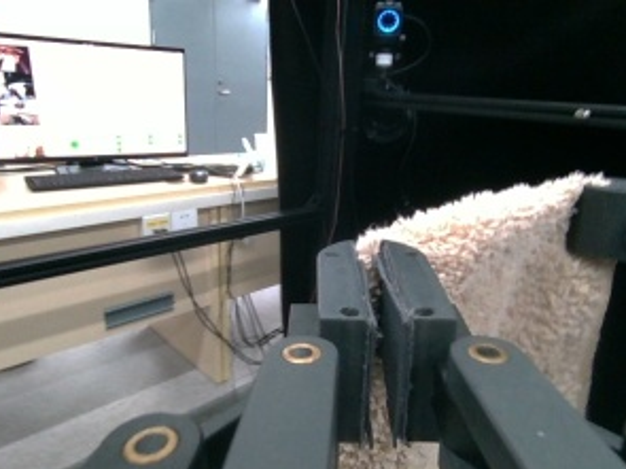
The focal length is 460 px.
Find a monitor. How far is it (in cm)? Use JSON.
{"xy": [73, 98], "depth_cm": 137.8}
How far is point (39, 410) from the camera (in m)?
1.484
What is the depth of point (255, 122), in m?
4.273
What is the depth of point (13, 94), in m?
1.290
